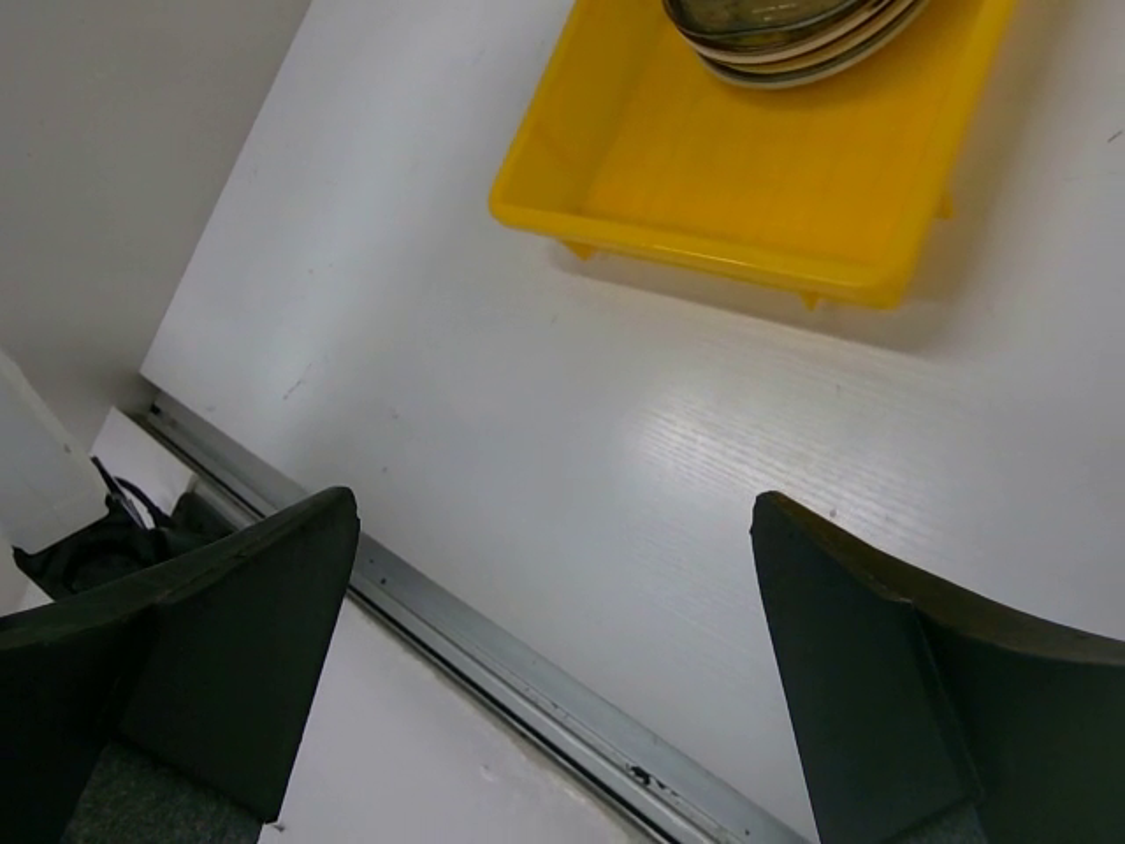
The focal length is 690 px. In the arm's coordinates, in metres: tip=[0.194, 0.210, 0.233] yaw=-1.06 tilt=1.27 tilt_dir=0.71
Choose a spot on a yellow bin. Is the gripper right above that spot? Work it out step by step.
Yellow bin: pixel (805, 192)
Going straight down, the gripper lands at: (817, 589)
Offset right in the picture: about 0.018 m
Offset up in the picture: about 0.210 m
Picture right, in the arm's axes = (cos(yaw), sin(yaw)) = (cos(-1.06), sin(-1.06)) = (0.489, -0.872)
Picture up, in the arm's axes = (-sin(yaw), cos(yaw)) = (0.872, 0.489)
Move = offset right * picture right + offset up * picture up = 0.018 * (0.489, -0.872) + 0.210 * (0.872, 0.489) = (0.192, 0.087) m
New position = tip + move = (0.194, 0.210) + (0.192, 0.087) = (0.386, 0.297) m
Length of the move = sqrt(0.192^2 + 0.087^2) = 0.211 m
Lined up (within 0.02 m)? 0.211 >= 0.02, so no
